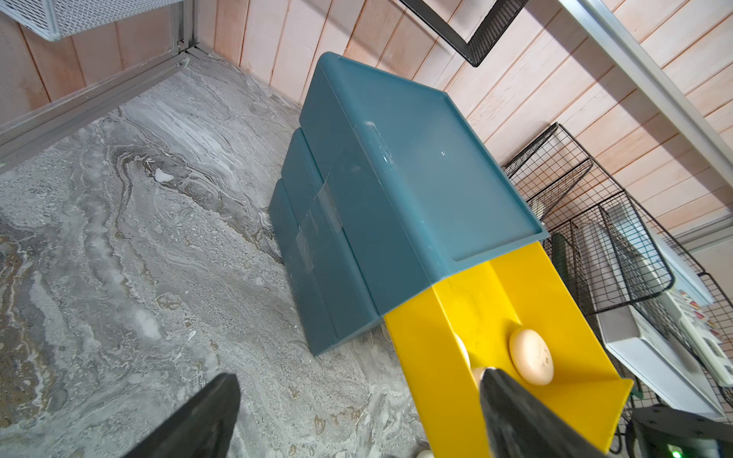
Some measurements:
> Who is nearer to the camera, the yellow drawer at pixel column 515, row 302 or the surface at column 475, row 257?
surface at column 475, row 257
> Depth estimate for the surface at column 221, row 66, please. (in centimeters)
49.0
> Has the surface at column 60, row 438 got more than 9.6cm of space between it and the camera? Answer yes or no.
Yes
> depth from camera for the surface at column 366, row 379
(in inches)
12.7
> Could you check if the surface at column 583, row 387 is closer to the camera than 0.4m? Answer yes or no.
Yes
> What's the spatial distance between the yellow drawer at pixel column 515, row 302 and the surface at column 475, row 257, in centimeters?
16.2
